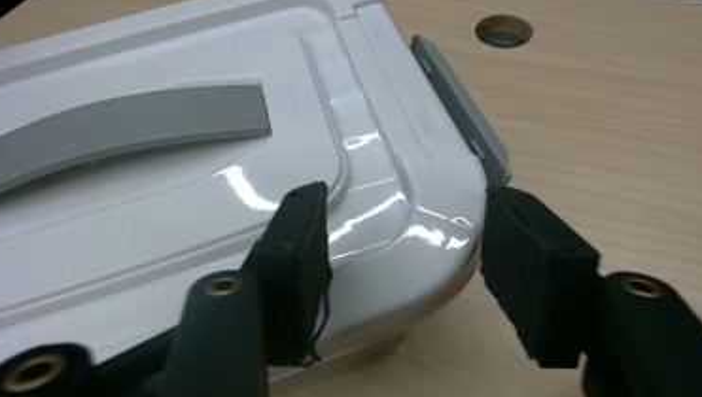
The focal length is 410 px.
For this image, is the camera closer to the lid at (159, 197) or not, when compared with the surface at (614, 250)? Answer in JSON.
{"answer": true}
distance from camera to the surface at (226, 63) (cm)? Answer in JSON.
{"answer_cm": 16.7}
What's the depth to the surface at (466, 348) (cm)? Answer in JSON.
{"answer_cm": 21.9}
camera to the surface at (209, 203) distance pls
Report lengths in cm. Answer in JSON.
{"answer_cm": 11.2}
